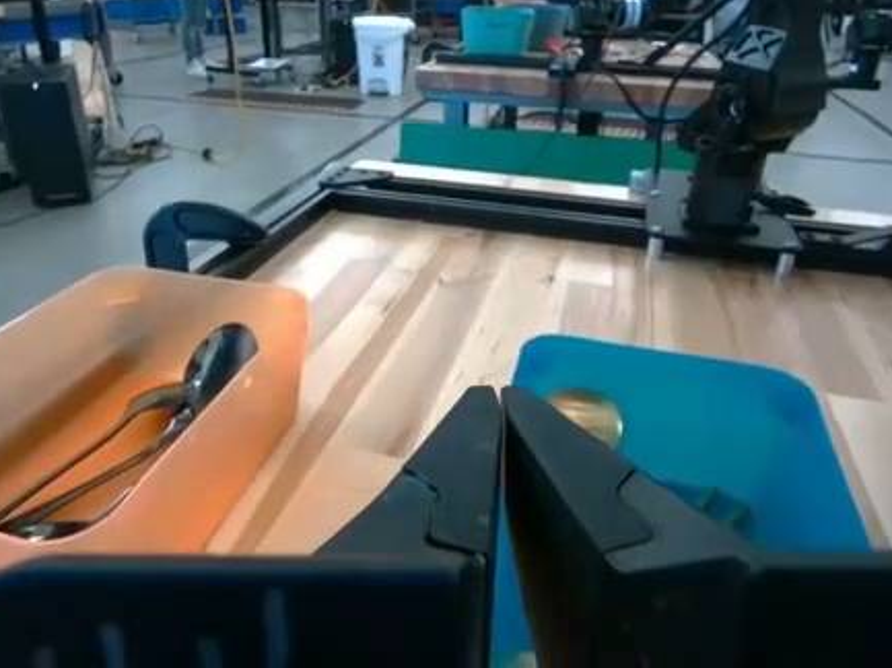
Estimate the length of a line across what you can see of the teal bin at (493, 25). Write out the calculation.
True size ≈ 18.4 cm
Edge pixels: (462, 30), (530, 30)
Size in the image = 530 − 462 = 68 px
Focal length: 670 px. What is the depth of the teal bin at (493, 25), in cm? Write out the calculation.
Distance from the camera = focal length × true size ÷ size in the image = 670 × 18.4 ÷ 68 = 181.3 cm
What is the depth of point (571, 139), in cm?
144.4
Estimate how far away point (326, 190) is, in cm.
67.0
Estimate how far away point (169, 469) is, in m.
0.24
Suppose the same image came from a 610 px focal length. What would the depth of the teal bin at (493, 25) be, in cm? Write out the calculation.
Distance from the camera = focal length × true size ÷ size in the image = 610 × 18.4 ÷ 68 = 165.1 cm
